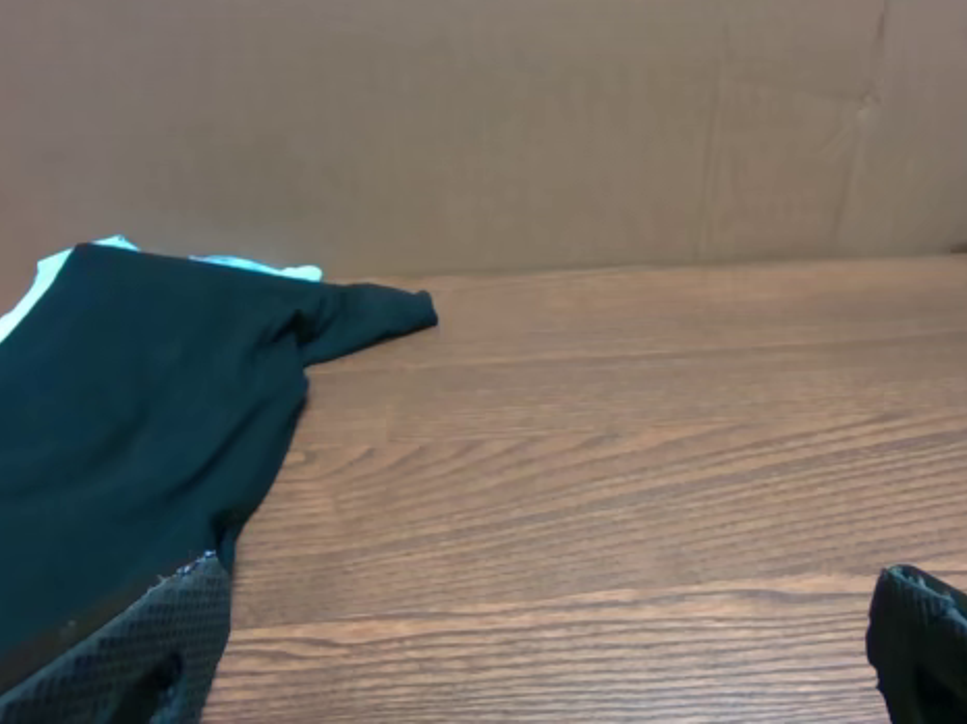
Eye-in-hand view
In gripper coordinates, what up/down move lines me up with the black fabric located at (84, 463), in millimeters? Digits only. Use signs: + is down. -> 136
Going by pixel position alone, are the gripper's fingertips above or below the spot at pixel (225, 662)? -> above
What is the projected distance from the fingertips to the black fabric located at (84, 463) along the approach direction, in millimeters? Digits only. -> 219
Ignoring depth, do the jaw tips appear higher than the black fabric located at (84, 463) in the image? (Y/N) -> N
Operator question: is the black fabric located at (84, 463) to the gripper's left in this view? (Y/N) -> Y
